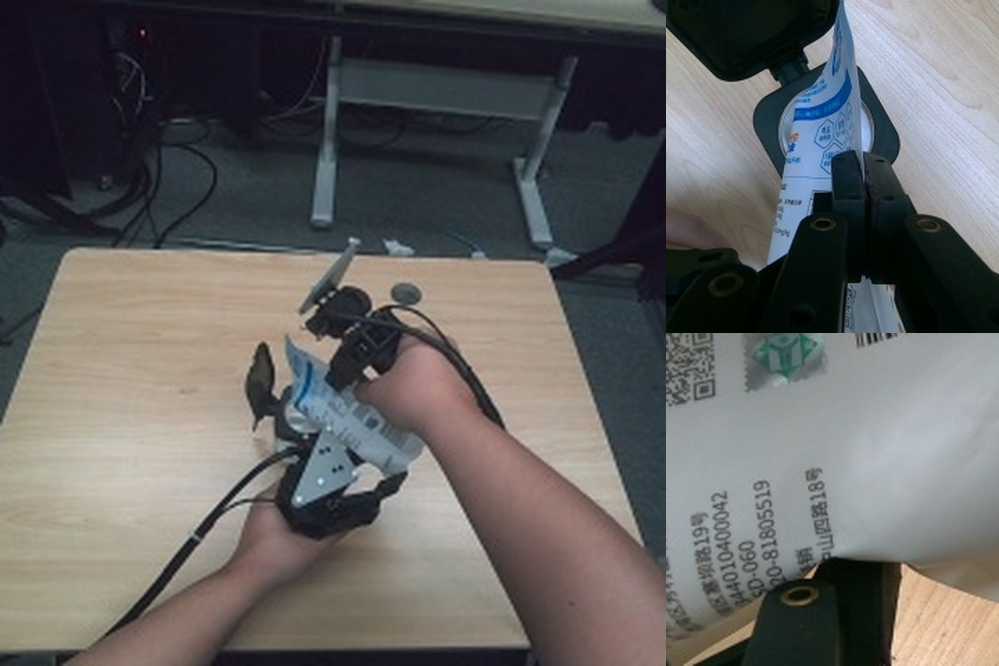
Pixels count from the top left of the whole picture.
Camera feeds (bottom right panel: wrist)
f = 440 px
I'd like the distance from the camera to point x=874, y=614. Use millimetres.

About 73 millimetres from the camera.

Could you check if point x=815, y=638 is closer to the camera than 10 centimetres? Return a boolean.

true

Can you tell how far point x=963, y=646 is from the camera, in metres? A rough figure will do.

It's 0.20 metres away.

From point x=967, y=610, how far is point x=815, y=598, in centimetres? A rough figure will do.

Best guess: 17 centimetres.

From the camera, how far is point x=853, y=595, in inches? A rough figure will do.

3 inches.

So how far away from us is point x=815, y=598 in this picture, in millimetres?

It's roughly 68 millimetres from the lens.

